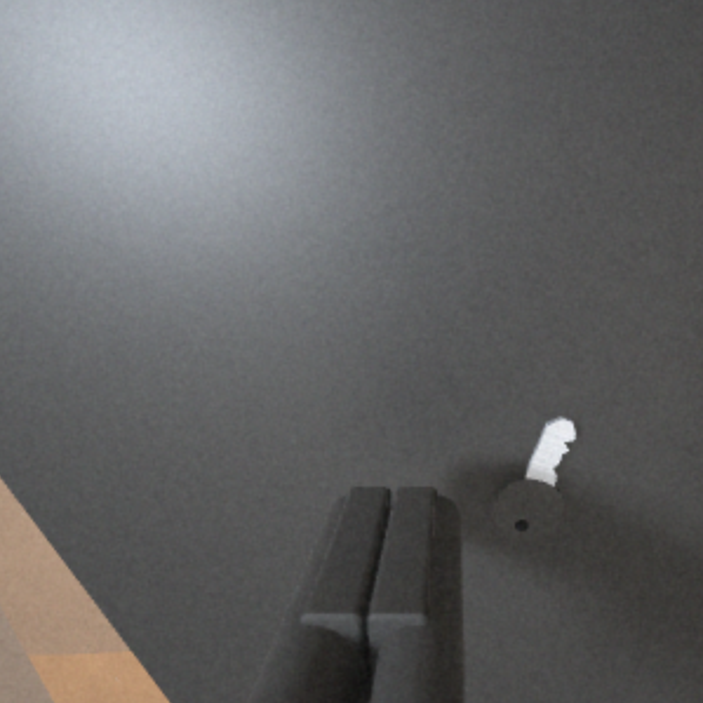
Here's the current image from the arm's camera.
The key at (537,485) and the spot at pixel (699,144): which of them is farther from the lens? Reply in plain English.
In terms of distance to the camera, between the key at (537,485) and the spot at pixel (699,144) the larger belongs to the key at (537,485).
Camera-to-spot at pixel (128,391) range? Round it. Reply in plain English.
The spot at pixel (128,391) appears at a camera distance of 15 cm.
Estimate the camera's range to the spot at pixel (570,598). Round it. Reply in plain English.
Measured from the camera, the spot at pixel (570,598) is 14 cm away.
